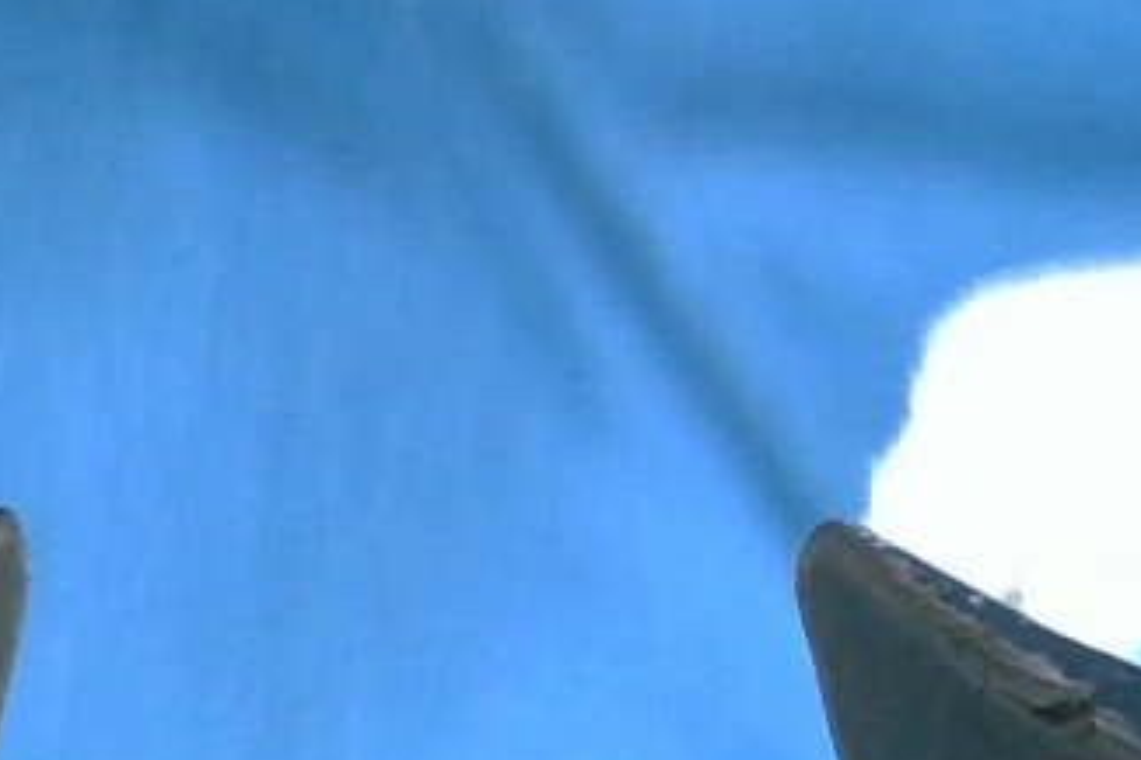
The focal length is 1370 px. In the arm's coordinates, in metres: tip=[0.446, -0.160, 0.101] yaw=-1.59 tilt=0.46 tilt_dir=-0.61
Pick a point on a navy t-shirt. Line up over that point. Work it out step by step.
Navy t-shirt: pixel (449, 78)
Spot straight below the gripper: (274, 238)
Gap right in the picture ≈ 0.029 m
Gap up in the picture ≈ 0.026 m
Picture right, in the arm's axes = (cos(yaw), sin(yaw)) = (cos(-1.59), sin(-1.59)) = (-0.019, -1.000)
Picture up, in the arm's axes = (-sin(yaw), cos(yaw)) = (1.000, -0.019)
Move = gap right × picture right + gap up × picture up = 0.029 × (-0.019, -1.000) + 0.026 × (1.000, -0.019) = (0.025, -0.029) m
New position = tip + move = (0.446, -0.160) + (0.025, -0.029) = (0.471, -0.189) m
Length of the move = √(0.025² + (-0.029)²) = 0.038 m
Lined up before the move (within 0.02 m)? 0.038 ≥ 0.02, so no
